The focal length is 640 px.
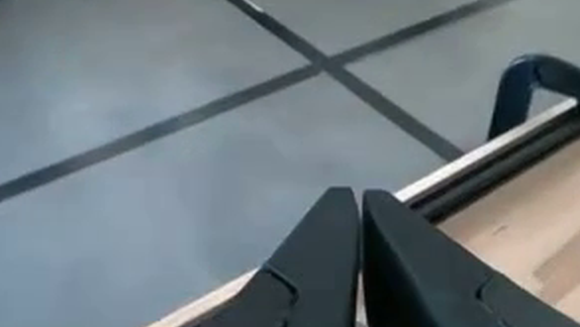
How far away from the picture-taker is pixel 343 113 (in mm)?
2041

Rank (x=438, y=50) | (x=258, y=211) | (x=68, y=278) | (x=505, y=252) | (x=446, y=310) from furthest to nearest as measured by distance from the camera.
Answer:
(x=438, y=50) → (x=258, y=211) → (x=68, y=278) → (x=505, y=252) → (x=446, y=310)

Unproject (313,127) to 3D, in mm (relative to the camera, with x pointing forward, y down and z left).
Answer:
(1989, -112, -75)

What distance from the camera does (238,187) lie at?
1784 mm

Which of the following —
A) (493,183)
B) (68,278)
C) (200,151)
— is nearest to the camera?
(493,183)

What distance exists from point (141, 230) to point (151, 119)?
0.499 metres

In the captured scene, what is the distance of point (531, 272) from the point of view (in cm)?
44.6

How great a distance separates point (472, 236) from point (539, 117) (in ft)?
0.510

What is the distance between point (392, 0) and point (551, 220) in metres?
2.306

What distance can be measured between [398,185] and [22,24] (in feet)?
5.619

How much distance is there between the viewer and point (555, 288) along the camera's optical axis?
0.435 metres

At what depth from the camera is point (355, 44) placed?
2.382 meters

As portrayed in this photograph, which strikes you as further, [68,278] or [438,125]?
[438,125]

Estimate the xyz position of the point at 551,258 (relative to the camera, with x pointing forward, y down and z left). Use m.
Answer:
(0.455, 0.067, -0.185)

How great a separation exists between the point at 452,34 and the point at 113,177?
53.91 inches

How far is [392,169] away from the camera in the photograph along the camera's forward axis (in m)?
1.823

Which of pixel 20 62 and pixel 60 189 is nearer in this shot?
pixel 60 189

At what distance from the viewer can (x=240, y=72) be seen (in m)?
2.253

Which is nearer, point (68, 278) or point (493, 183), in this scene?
point (493, 183)

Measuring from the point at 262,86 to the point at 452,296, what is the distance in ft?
6.987

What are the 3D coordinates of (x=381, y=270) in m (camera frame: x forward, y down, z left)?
(0.087, 0.014, -0.012)

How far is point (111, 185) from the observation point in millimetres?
1810

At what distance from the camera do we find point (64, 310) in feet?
4.870
